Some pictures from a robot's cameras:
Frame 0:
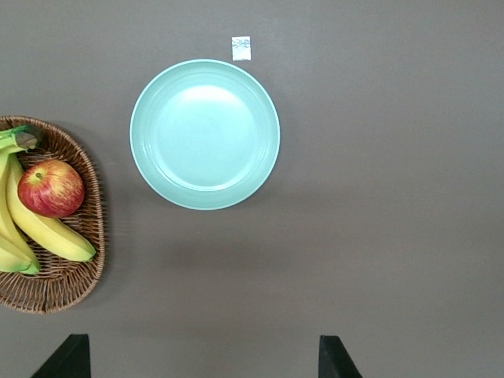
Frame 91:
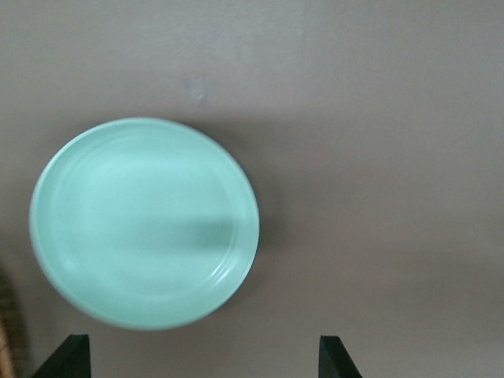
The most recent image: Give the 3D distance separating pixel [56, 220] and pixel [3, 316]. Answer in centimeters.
Pixel [3, 316] lies at a distance from pixel [56, 220] of about 13.2 centimeters.

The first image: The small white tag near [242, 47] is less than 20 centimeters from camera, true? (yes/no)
No

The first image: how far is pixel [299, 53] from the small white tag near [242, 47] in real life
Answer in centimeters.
distance from the small white tag near [242, 47] to pixel [299, 53] is roughly 7.6 centimeters

